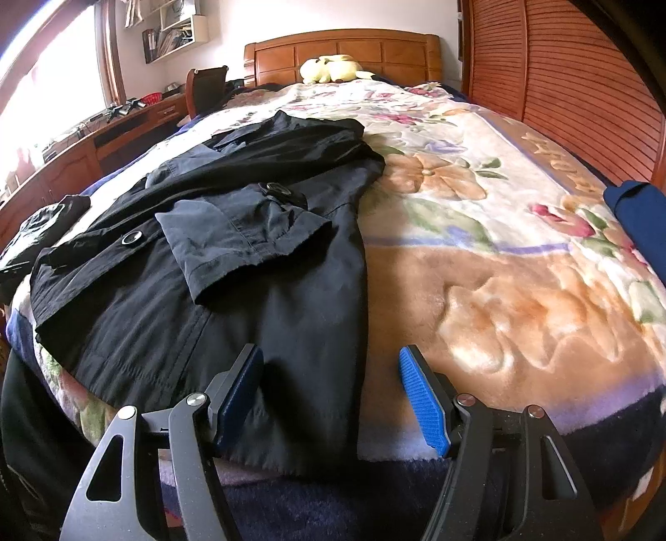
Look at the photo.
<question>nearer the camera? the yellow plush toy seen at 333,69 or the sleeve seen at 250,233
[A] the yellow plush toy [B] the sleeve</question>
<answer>B</answer>
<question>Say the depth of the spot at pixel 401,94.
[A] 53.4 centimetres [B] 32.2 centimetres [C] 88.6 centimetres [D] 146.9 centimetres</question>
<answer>C</answer>
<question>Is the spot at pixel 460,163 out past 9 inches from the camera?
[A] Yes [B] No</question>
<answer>A</answer>
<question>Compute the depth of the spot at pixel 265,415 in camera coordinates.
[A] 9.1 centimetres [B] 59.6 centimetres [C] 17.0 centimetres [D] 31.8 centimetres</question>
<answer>A</answer>
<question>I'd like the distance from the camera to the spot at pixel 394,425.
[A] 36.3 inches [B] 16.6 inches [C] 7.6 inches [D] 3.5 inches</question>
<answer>D</answer>
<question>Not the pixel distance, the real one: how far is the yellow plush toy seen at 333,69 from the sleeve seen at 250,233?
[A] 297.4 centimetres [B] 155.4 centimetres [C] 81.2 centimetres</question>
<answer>B</answer>
